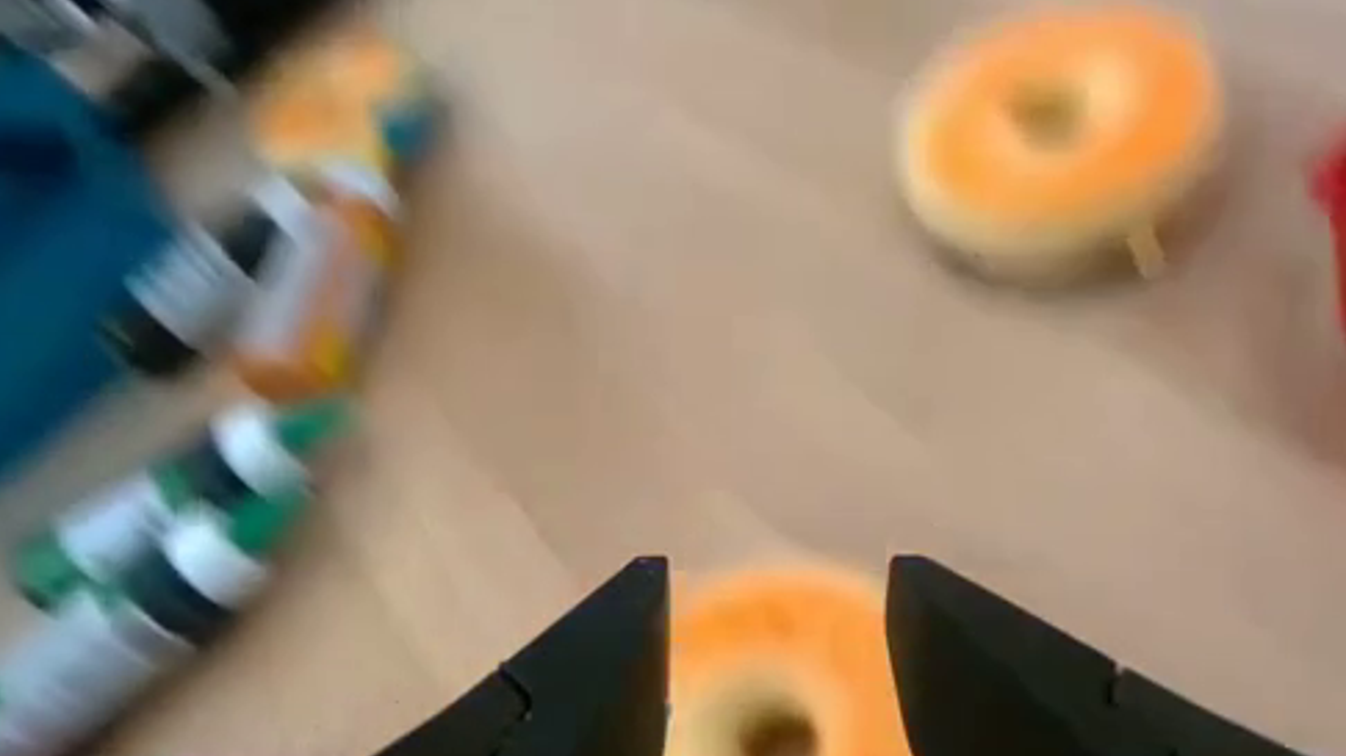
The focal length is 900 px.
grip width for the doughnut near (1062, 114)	7.8 centimetres
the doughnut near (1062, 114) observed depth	23.5 centimetres
